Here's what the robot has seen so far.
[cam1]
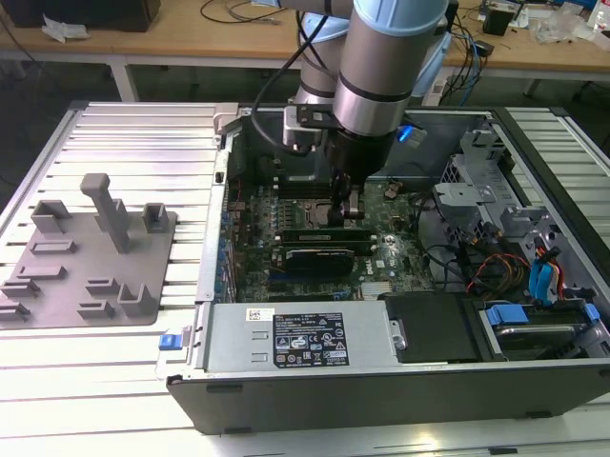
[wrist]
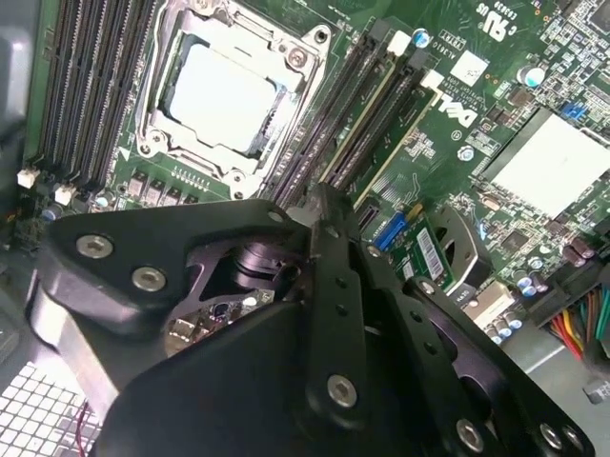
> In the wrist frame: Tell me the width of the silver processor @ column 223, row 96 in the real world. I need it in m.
About 0.045 metres, judging by the image.
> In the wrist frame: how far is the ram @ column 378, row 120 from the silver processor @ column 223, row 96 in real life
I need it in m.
Approximately 0.076 metres.
